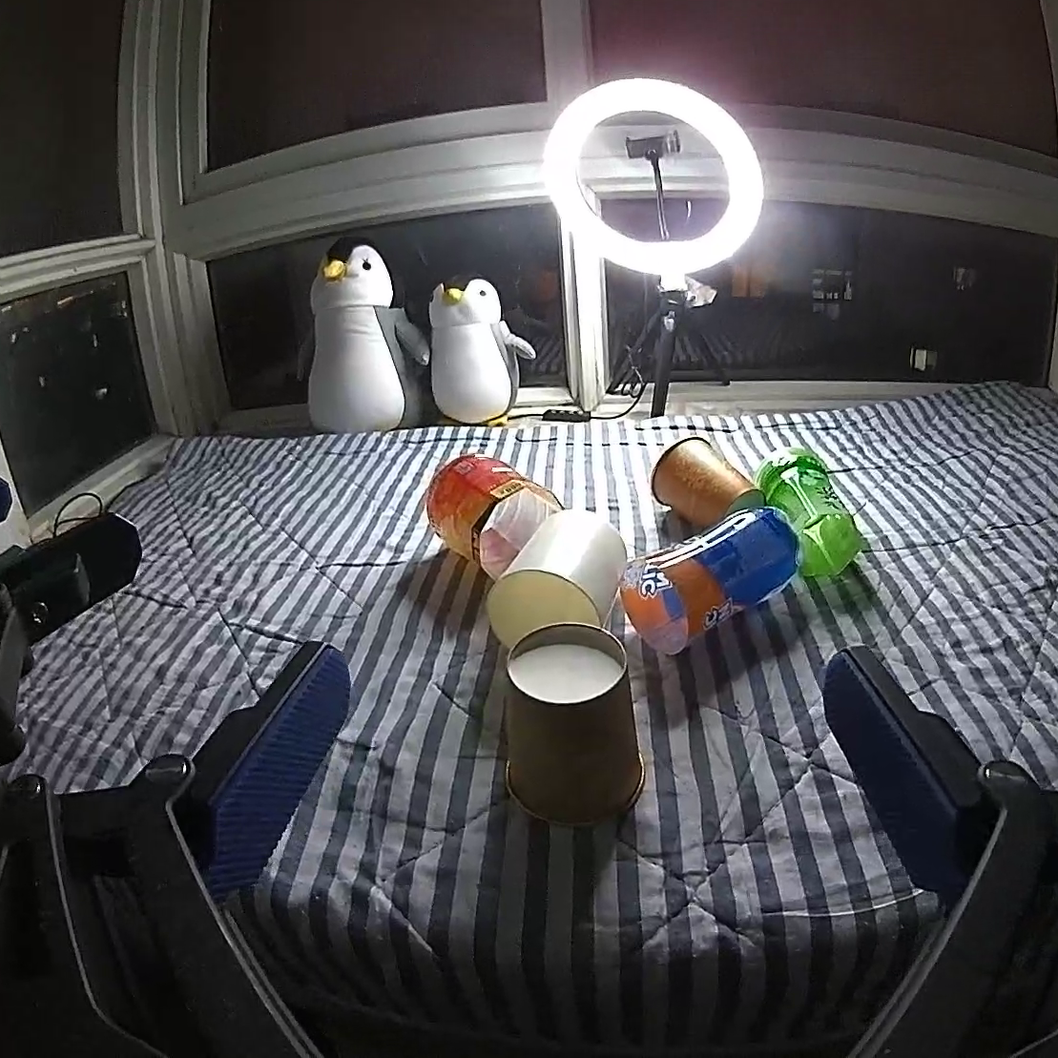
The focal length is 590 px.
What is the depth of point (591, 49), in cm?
68.6
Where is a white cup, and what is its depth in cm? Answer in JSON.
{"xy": [557, 575], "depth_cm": 34.4}
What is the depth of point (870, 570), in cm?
44.1
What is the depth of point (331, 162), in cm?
73.9
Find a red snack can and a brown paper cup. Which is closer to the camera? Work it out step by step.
Red snack can: pixel (477, 508), depth: about 43.6 cm
Brown paper cup: pixel (570, 723), depth: about 23.4 cm
Comparison: 23.4 < 43.6
Closer to the camera: brown paper cup
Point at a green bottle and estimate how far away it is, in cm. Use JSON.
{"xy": [810, 513], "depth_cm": 42.6}
